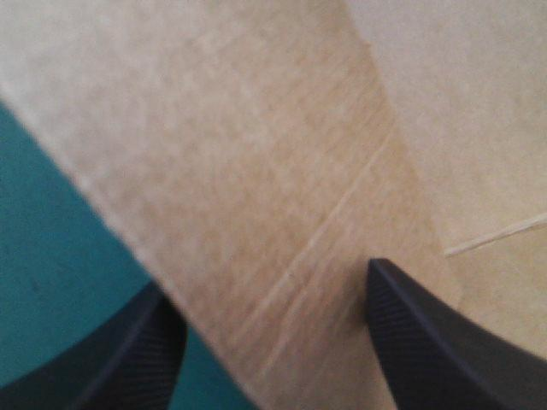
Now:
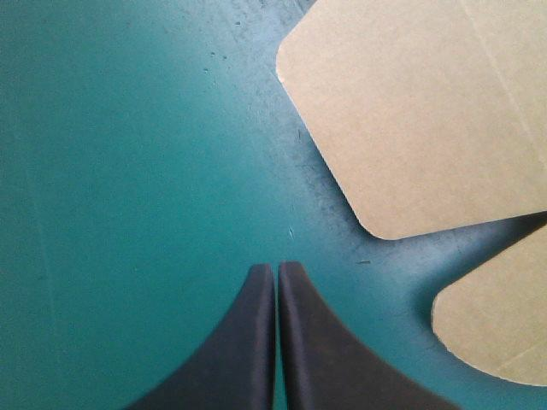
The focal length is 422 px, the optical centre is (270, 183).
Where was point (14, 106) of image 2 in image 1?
out of view
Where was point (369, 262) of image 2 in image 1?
out of view
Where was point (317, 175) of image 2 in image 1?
out of view
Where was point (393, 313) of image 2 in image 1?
out of view
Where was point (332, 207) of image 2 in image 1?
out of view
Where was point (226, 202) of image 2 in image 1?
out of view
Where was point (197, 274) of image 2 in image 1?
out of view
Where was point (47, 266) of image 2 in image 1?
out of view
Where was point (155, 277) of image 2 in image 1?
out of view
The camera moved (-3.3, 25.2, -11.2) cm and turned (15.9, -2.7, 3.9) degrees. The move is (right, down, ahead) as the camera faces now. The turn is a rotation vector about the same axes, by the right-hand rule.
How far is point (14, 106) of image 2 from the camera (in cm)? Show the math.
Same point in image 1: out of view, so can't triangulate
Estimated depth ≈ 35.4 cm
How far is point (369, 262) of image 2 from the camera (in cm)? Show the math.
Same point in image 1: out of view, so can't triangulate
Estimated depth ≈ 27.8 cm
